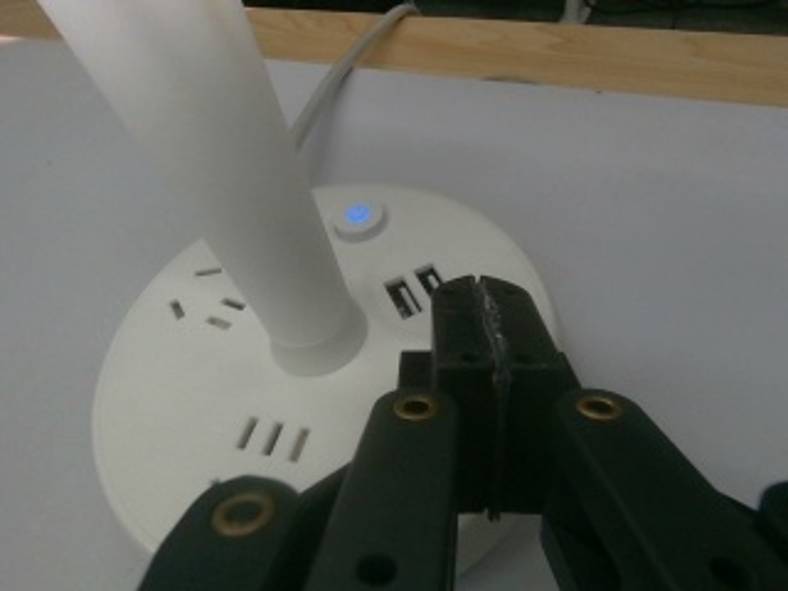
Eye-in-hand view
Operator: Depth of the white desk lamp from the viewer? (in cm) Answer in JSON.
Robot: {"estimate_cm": 13.2}
